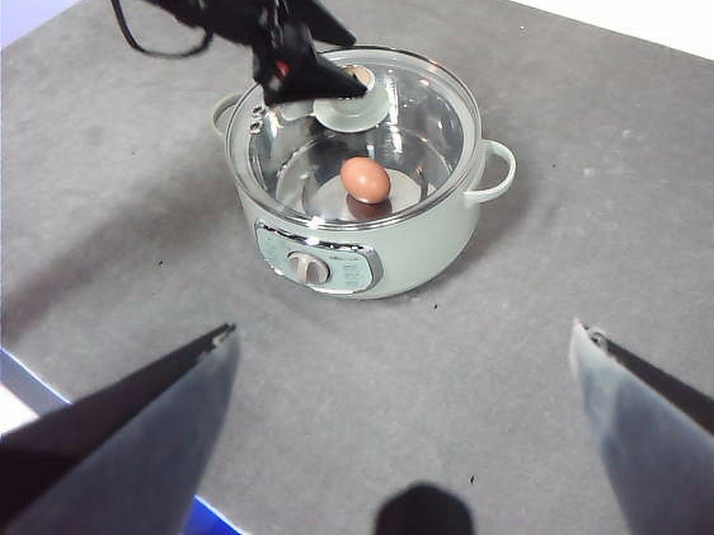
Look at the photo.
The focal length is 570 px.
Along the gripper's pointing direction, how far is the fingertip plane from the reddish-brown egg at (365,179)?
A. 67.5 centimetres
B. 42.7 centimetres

B. 42.7 centimetres

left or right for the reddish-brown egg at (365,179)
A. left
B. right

A. left

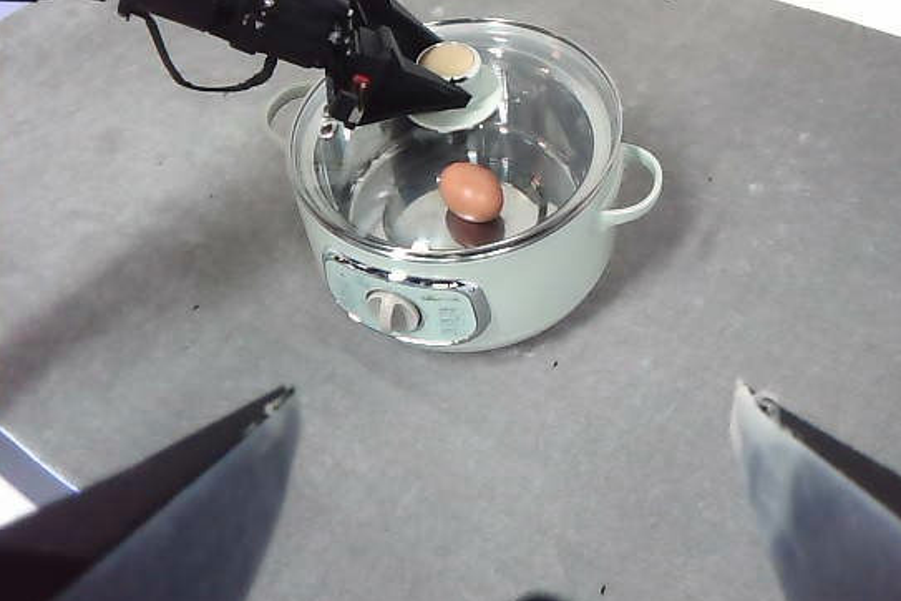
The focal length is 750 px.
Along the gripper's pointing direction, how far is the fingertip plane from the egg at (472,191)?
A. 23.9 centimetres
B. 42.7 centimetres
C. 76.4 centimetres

B. 42.7 centimetres

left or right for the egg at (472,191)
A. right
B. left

B. left

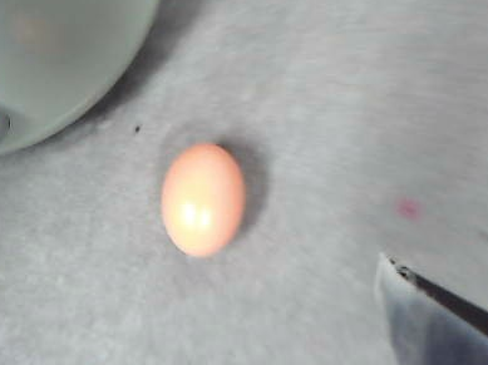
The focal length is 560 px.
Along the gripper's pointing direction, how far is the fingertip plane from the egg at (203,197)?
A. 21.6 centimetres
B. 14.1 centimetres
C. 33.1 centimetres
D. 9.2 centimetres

B. 14.1 centimetres

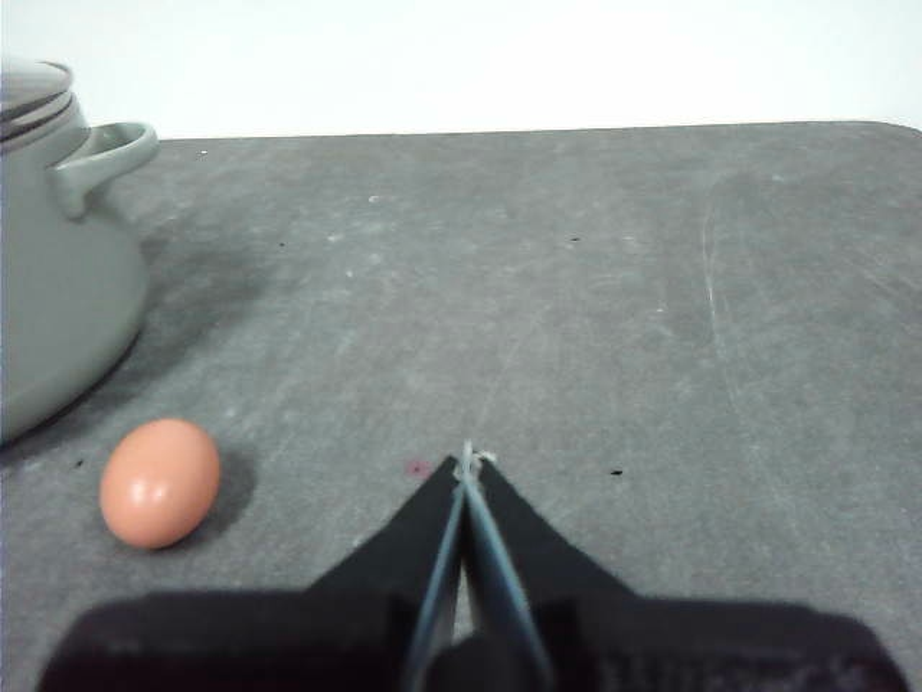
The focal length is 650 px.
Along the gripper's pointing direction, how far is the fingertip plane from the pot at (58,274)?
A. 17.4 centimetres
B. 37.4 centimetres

A. 17.4 centimetres

